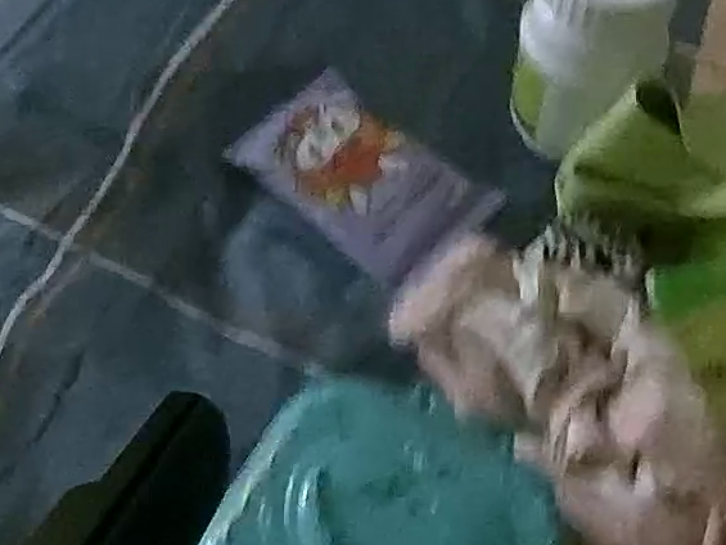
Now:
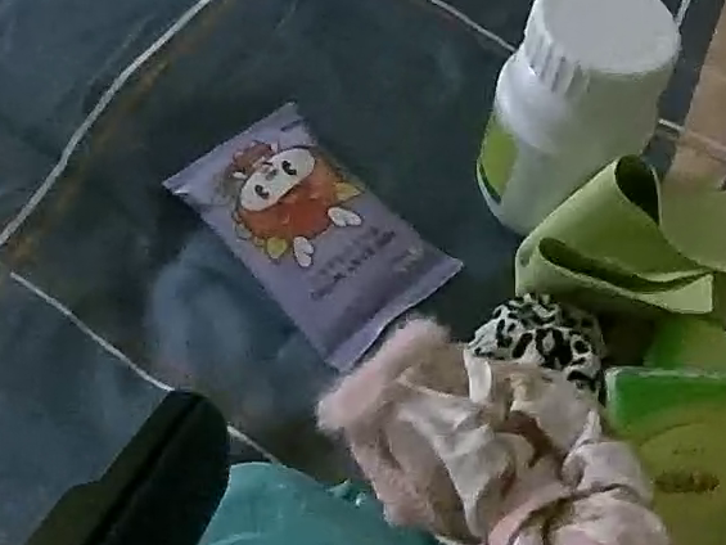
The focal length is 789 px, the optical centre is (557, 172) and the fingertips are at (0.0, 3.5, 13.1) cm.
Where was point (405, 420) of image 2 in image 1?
[466, 325]
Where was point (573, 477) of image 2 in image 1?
[619, 364]
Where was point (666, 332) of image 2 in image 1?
[701, 237]
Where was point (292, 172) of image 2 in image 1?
[341, 130]
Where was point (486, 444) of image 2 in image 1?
[539, 337]
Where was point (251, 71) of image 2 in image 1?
[290, 43]
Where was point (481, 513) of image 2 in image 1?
[540, 400]
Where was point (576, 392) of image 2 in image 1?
[617, 292]
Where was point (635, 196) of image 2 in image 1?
[657, 116]
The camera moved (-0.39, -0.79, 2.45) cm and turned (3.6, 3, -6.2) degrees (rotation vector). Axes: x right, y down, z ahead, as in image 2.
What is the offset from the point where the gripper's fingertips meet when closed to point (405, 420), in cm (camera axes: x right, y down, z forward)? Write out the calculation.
Match in image 1: (466, 325)
Lens distortion: too large to triangulate
Depth ≈ 16.6 cm
Right of the camera ≈ -3.4 cm
Down from the camera ≈ 5.5 cm
Offset = (right, down, depth) − fingertips = (-3.4, 5.5, 16.6) − (0.0, 3.5, 13.1) = (-3.4, 2.0, 3.5) cm
Between the fingers? no
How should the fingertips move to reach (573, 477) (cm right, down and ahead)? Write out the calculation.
Match in image 1: (619, 364)
Lens distortion: too large to triangulate
Depth ≈ 17.1 cm
Right of the camera ≈ 0.4 cm
Down from the camera ≈ 7.0 cm
Offset = (right, down, depth) − fingertips = (0.4, 7.0, 17.1) − (0.0, 3.5, 13.1) = (0.4, 3.5, 4.0) cm
Between the fingers? no
